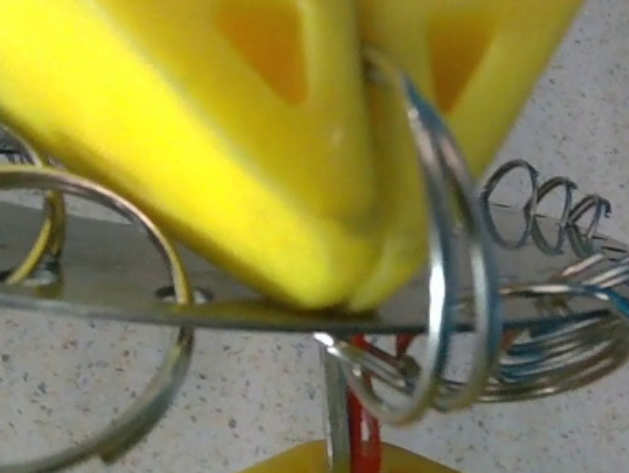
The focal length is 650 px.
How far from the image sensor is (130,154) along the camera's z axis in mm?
45

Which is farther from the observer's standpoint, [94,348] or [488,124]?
[94,348]

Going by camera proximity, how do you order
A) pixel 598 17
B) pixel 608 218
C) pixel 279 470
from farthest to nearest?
pixel 598 17 > pixel 608 218 > pixel 279 470

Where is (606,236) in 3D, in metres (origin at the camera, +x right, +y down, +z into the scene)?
(0.166, 0.000, 0.359)

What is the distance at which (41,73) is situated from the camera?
0.144ft

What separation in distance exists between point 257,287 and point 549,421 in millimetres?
310

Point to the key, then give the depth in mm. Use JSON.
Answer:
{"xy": [366, 462], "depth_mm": 75}

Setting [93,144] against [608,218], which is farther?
[608,218]

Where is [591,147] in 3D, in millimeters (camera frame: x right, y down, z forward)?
(165, -53, 376)

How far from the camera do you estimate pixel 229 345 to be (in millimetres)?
275

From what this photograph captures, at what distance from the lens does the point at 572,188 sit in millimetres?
354

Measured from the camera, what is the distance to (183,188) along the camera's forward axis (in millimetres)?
43

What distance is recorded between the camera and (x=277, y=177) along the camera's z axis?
0.037m

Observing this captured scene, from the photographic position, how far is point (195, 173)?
4.1 cm

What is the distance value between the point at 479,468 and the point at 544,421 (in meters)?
0.045

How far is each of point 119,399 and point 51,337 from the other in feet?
0.117

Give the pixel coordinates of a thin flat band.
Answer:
(107, 302)

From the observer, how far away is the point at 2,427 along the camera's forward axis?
239 millimetres

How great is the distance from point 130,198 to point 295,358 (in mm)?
239
